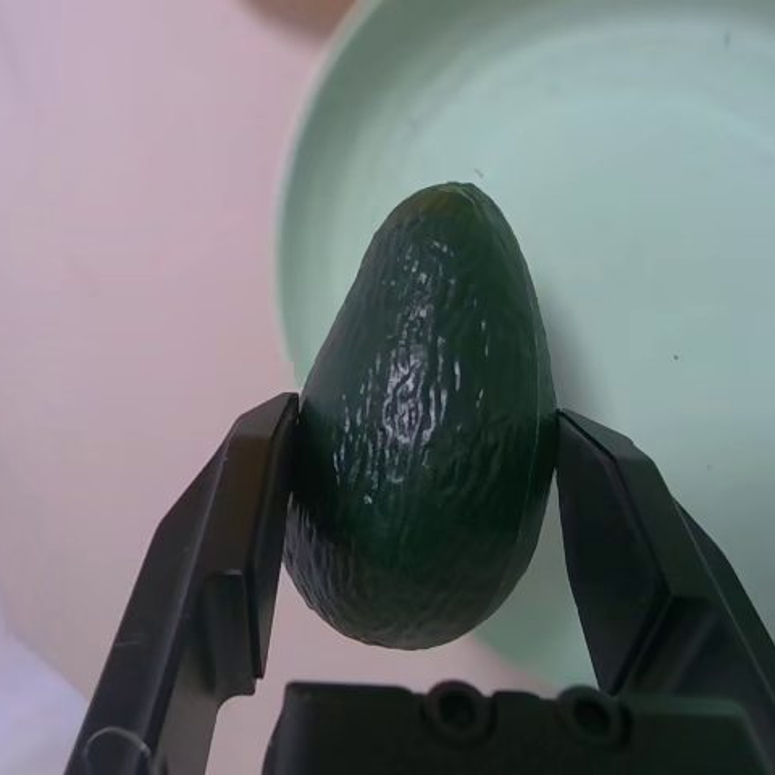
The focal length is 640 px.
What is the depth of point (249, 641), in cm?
8.9
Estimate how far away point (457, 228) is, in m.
0.111
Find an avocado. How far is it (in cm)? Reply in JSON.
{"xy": [427, 427], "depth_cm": 10.1}
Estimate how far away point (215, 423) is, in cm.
29.3
